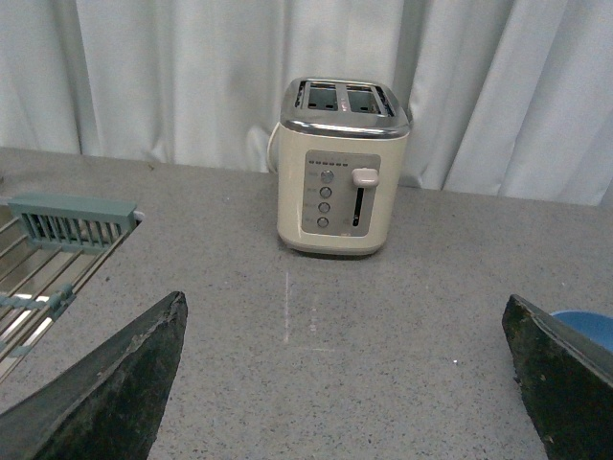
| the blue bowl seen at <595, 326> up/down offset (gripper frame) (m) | 0.20 down |
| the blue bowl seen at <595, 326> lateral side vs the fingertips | right |
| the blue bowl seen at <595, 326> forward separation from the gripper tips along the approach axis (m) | 0.20 |
